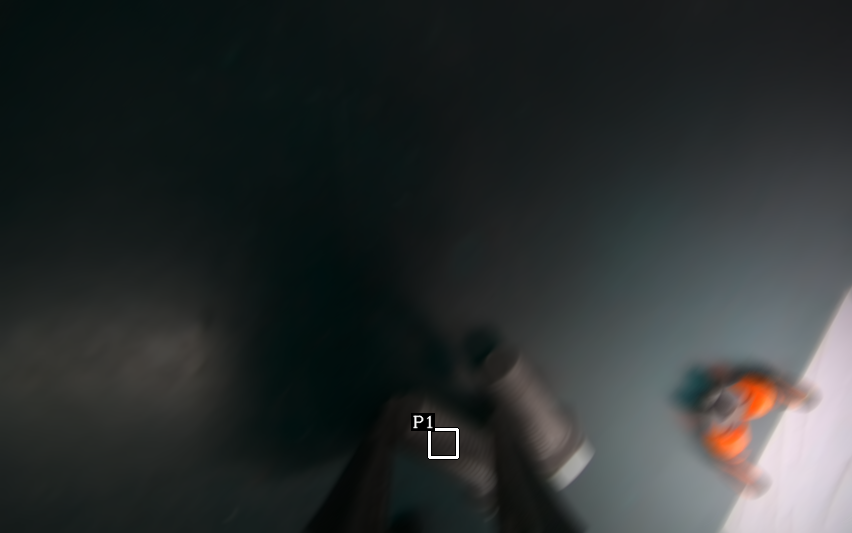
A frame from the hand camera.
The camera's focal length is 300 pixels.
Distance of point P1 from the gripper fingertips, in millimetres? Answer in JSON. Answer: {"answer_mm": 7}
